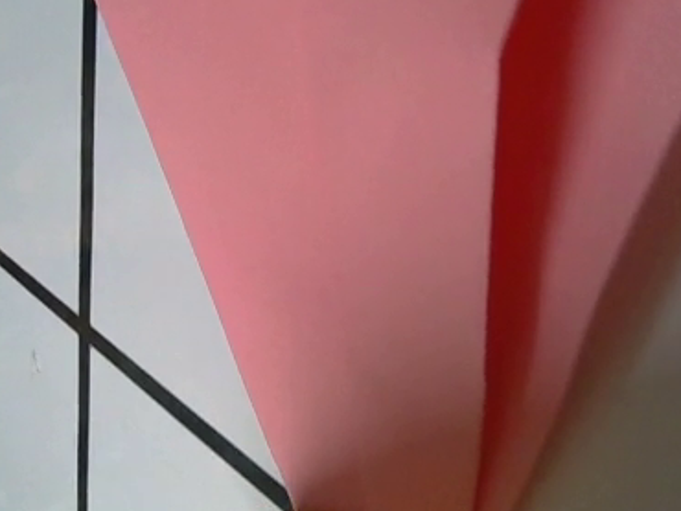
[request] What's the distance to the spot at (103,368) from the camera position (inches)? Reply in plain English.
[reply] From where the picture was taken, the spot at (103,368) is about 4.8 in away.
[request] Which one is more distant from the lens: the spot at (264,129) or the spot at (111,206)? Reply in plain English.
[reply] Of the pair the spot at (264,129) and the spot at (111,206), the one farther out is the spot at (111,206).
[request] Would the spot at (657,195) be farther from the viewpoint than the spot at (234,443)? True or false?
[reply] False
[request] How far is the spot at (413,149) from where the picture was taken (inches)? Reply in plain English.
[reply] The photo places the spot at (413,149) at a depth of 2.6 in.
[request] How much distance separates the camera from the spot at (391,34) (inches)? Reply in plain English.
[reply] The distance between the lens and the spot at (391,34) is 2.6 in.
